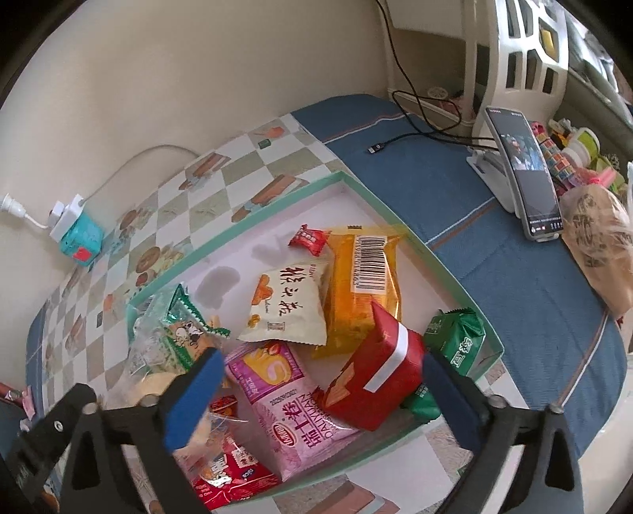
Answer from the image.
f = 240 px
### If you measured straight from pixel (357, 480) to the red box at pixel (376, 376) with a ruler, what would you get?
9.9 cm.

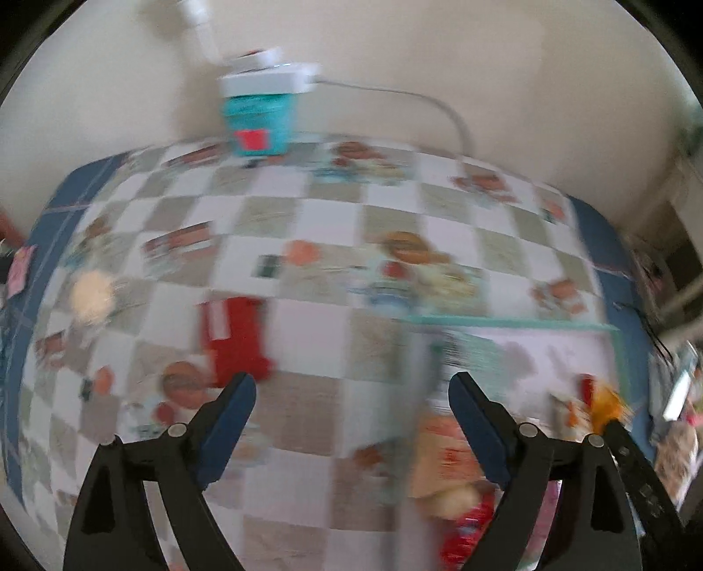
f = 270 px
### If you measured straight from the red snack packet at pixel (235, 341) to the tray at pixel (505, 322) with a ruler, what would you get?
22.0 cm.

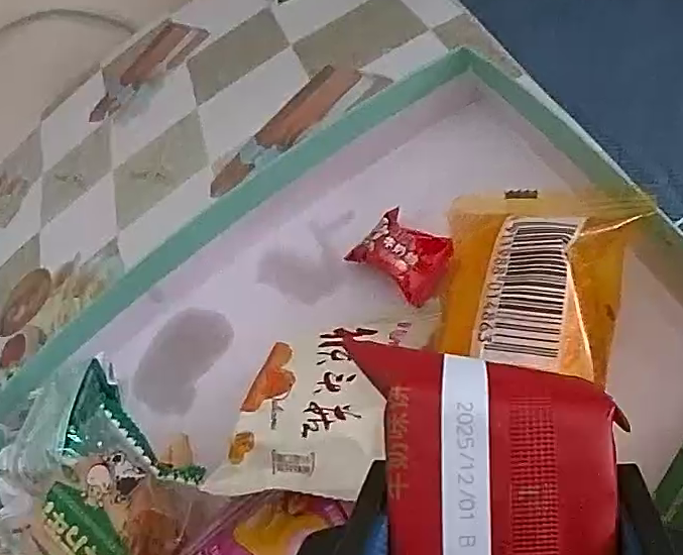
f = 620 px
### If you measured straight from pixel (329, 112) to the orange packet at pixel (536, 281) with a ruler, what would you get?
17.5 cm.

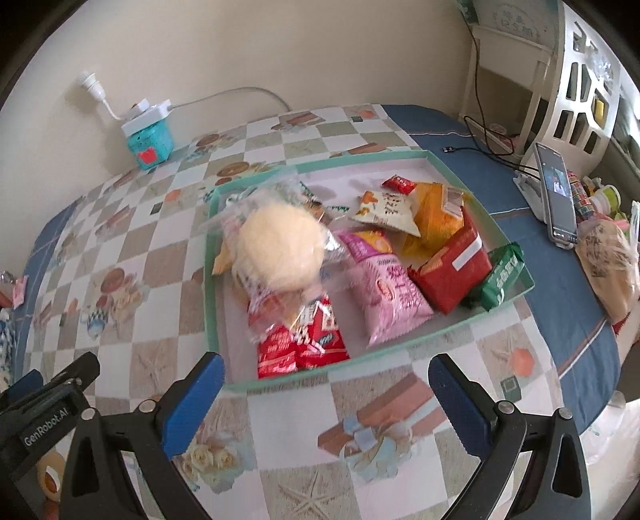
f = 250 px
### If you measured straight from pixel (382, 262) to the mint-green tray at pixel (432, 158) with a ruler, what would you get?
21.6 cm.

